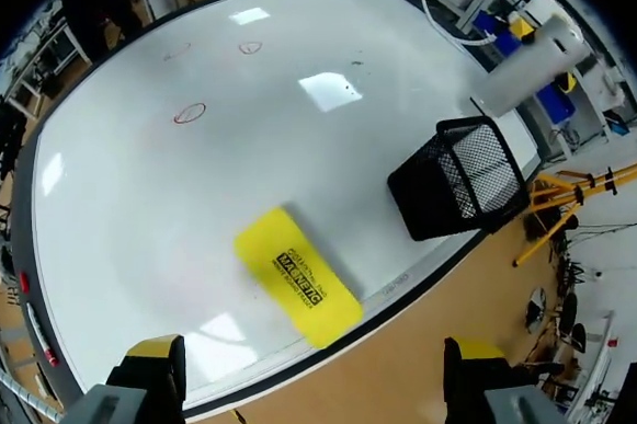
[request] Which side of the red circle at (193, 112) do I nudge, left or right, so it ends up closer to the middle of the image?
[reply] Left.
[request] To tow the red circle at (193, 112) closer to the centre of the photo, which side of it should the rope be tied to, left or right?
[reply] Right.
